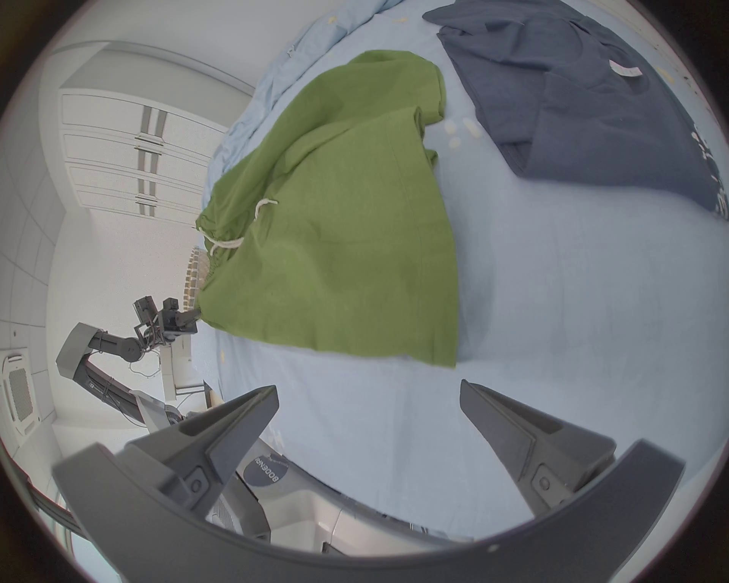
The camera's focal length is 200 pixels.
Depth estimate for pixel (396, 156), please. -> 0.138 m.
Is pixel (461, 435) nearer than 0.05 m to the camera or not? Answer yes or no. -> No.
